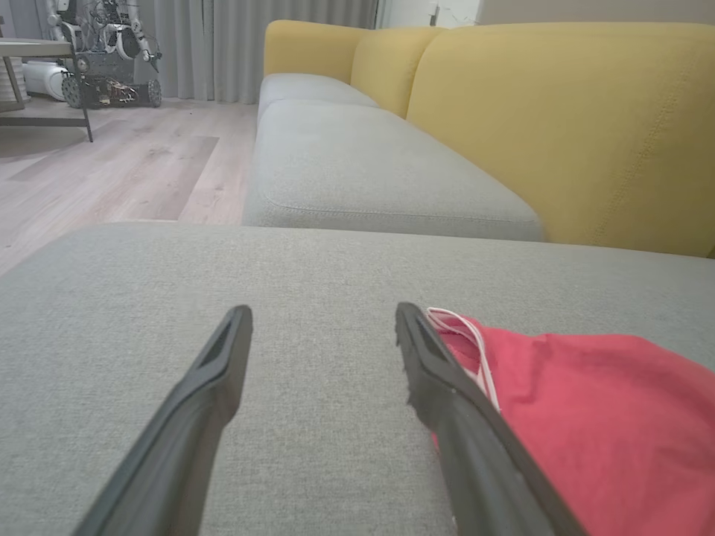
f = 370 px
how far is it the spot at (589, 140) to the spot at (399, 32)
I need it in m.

1.49 meters.

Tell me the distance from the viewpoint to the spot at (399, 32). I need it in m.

1.84 meters.

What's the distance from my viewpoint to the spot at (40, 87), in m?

2.55 meters.

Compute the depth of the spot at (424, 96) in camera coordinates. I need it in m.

1.40 meters.

